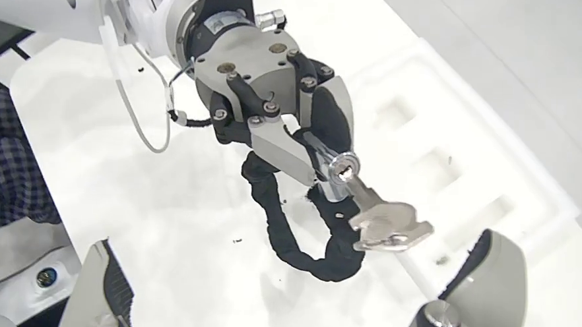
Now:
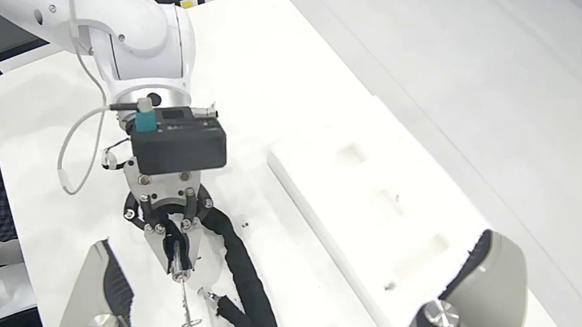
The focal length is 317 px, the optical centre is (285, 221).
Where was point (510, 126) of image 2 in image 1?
[574, 45]
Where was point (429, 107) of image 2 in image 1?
[479, 30]
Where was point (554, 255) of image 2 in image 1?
out of view
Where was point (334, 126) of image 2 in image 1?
[373, 80]
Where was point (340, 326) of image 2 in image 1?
[389, 301]
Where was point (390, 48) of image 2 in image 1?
out of view
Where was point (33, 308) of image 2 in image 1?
hidden
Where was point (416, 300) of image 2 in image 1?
hidden
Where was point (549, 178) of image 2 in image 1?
out of view
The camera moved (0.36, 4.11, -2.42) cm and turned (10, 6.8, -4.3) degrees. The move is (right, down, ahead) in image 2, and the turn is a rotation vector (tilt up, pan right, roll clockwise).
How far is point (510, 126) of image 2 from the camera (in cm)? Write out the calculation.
Match in image 1: (574, 45)
Lens distortion: too large to triangulate
Estimated depth: about 131.9 cm
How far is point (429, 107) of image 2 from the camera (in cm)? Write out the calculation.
Match in image 1: (479, 30)
Lens distortion: too large to triangulate
Estimated depth: about 133.0 cm
